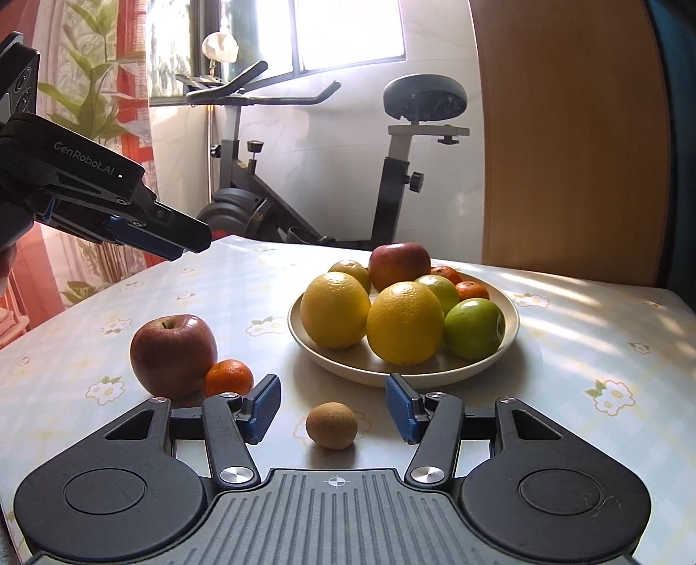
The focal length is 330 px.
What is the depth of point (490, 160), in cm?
39.9
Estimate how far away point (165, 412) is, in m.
0.078
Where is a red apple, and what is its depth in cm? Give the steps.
Location: (395, 261)
Endpoints: (369, 272), (428, 252)
Size in the image = √((428 - 369)² + (272 - 252)²) = 62 px
True size ≈ 5.9 cm
Distance = focal length × true size / size in the image = 330 × 5.9 / 62 = 31.4 cm
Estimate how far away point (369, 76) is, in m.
0.920
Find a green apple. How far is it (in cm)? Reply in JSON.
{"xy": [474, 326], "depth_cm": 21.1}
